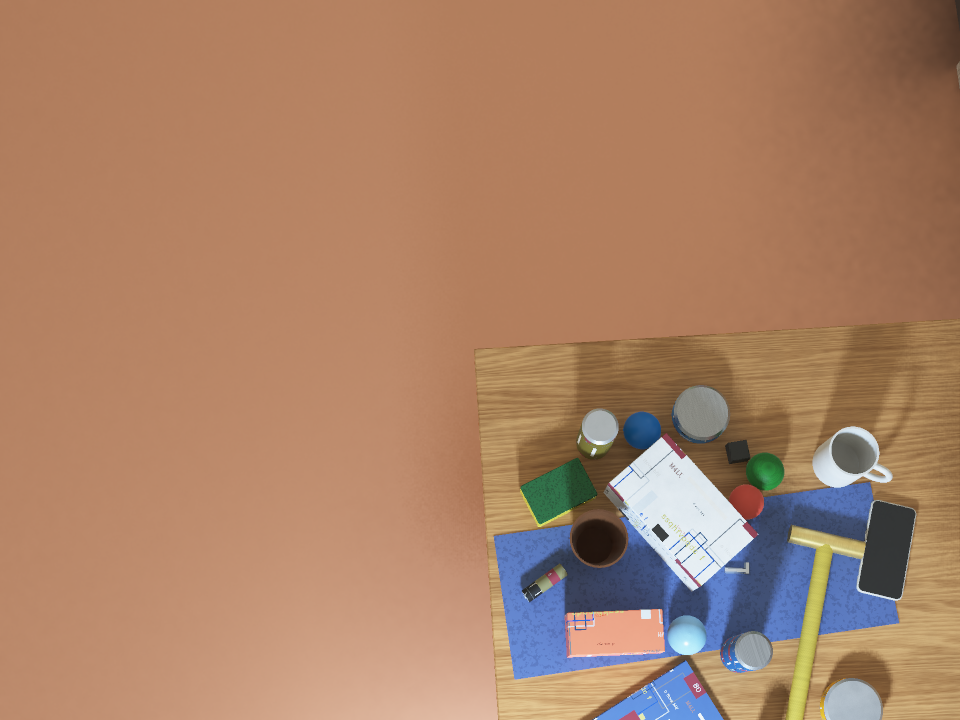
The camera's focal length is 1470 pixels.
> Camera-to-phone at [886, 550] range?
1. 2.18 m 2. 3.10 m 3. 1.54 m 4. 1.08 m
1
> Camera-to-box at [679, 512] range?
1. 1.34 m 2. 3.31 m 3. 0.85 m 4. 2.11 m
4
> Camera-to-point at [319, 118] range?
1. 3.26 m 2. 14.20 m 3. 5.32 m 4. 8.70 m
1
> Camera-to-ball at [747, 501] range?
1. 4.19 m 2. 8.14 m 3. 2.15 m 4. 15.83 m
3
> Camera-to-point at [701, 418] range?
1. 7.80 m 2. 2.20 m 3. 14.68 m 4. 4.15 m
2
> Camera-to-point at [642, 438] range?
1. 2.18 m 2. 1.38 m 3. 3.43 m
1
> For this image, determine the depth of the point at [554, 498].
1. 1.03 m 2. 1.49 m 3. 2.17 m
3
